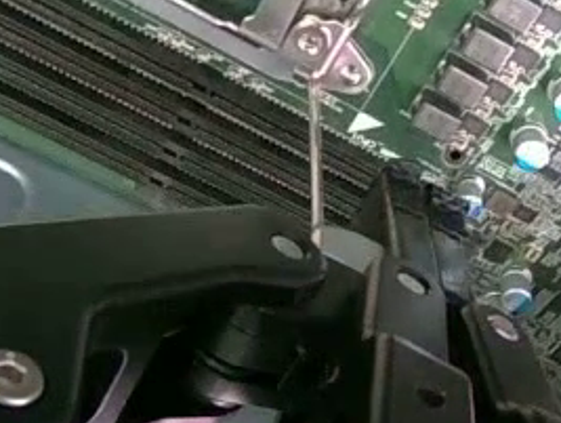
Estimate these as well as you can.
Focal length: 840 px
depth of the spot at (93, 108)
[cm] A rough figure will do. Its depth is about 21 cm.
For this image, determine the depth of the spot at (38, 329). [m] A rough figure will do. Roughly 0.08 m from the viewpoint.
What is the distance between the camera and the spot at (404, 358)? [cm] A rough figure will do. Close to 9 cm.
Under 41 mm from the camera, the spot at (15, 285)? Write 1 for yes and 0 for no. 0
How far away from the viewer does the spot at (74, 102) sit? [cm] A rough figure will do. 21 cm or so.
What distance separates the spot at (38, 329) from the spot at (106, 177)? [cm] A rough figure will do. Around 15 cm.
